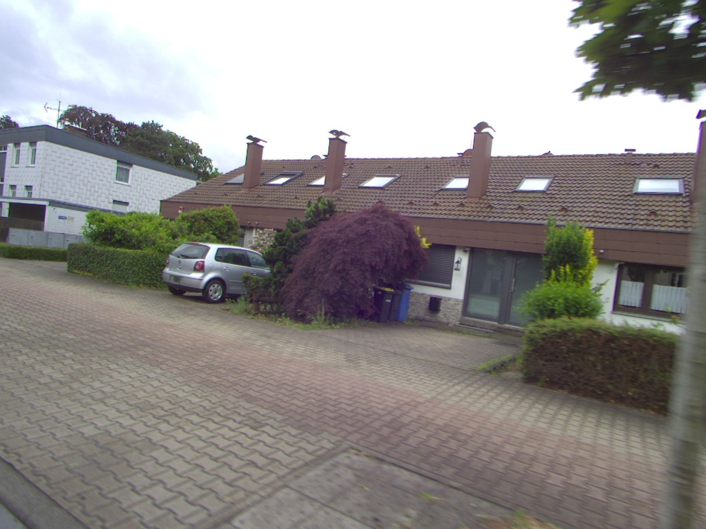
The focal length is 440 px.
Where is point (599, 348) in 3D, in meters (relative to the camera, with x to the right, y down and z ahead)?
(3.34, 1.10, 5.76)

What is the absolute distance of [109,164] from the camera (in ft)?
103

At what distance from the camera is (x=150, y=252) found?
40.4ft

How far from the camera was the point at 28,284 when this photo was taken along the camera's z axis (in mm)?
10706

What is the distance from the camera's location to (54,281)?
11669mm

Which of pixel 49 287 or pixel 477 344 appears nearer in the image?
pixel 477 344

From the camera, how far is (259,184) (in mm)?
20266

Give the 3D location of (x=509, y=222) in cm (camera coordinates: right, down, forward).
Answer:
(432, -110, 1191)

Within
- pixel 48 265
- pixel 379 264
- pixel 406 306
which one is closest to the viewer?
pixel 379 264

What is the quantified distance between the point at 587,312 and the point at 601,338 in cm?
102

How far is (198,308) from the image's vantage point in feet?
32.4

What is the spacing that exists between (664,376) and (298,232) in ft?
28.0

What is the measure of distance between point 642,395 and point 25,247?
2130 cm

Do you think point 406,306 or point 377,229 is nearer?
point 377,229

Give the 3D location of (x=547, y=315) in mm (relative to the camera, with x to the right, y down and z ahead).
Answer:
(3089, 776, 6792)

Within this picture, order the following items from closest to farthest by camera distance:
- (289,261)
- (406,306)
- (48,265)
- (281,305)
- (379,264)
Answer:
(379,264) < (281,305) < (289,261) < (406,306) < (48,265)

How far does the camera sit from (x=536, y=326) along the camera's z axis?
6475 mm

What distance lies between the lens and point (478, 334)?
11663 millimetres

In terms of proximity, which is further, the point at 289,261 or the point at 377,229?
the point at 289,261

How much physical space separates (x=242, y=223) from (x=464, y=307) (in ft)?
31.2

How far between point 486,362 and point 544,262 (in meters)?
3.85

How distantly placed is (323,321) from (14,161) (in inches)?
1258

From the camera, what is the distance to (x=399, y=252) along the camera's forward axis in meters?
10.3
